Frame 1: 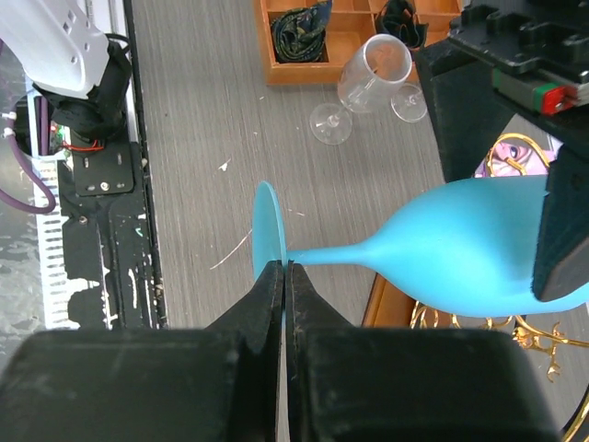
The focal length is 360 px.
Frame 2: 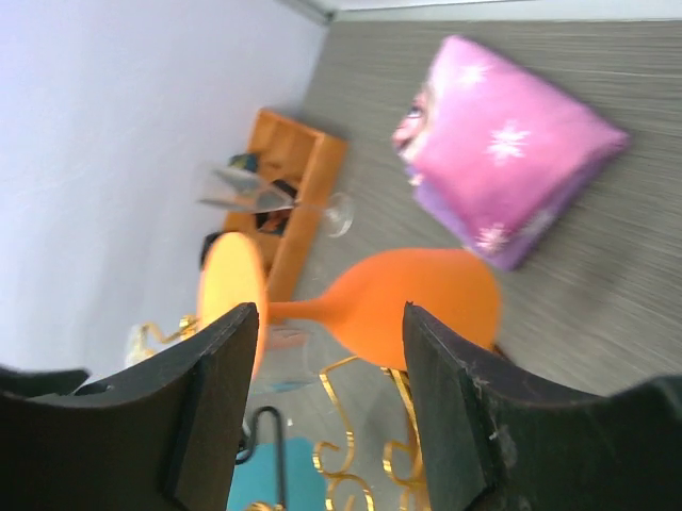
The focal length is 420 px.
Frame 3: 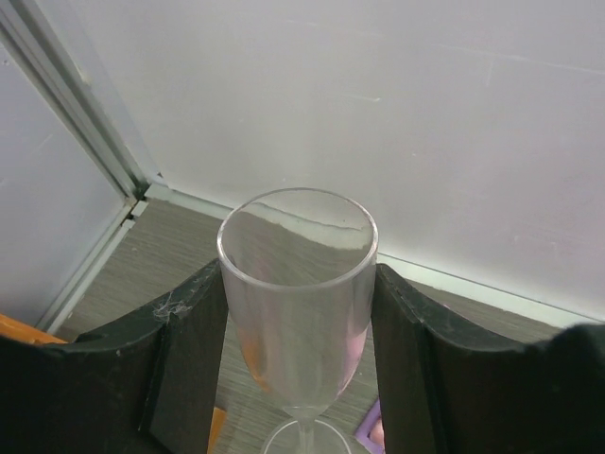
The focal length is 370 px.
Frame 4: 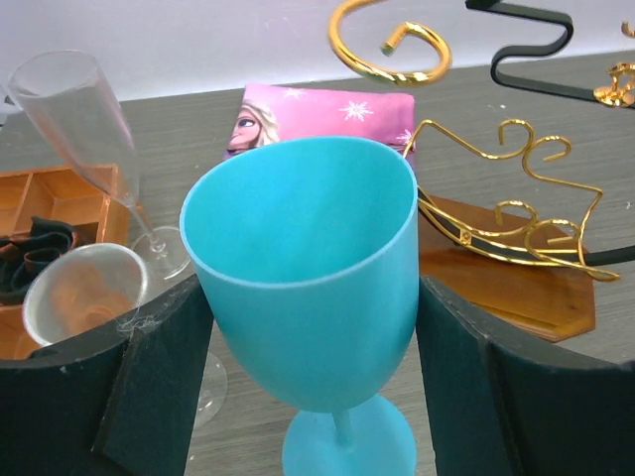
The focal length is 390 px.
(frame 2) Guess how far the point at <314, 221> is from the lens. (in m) 0.660
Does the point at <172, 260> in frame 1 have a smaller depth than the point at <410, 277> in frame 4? No
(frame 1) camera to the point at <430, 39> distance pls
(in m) 0.625
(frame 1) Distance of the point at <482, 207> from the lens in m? 0.178
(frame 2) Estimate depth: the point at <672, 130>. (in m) 0.302
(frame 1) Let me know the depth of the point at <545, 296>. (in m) 0.145
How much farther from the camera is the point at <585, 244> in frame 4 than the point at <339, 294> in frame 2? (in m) 0.180
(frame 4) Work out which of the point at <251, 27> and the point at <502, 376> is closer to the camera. point at <502, 376>
